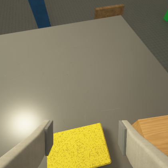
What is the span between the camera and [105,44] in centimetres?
37.6

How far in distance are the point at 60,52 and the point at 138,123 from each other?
27.8 centimetres

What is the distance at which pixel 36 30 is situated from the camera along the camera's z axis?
41.8cm

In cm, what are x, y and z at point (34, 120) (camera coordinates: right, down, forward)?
(-9.9, 7.4, 26.0)

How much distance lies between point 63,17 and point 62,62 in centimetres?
178.2

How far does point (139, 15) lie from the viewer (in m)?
1.836

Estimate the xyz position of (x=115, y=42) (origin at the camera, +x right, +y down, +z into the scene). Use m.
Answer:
(0.098, -0.131, 0.381)

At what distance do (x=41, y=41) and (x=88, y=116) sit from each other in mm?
275

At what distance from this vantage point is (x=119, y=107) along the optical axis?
0.269 m

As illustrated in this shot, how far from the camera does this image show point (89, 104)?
0.274 meters

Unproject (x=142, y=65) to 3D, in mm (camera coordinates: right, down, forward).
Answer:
(158, -49, 328)

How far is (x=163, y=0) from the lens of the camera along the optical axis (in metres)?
2.077

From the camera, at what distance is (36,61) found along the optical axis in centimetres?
34.6

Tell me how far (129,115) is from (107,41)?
23.4 centimetres

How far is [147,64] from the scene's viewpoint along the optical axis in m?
0.332

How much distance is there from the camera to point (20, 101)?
284 millimetres

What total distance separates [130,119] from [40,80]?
226 mm
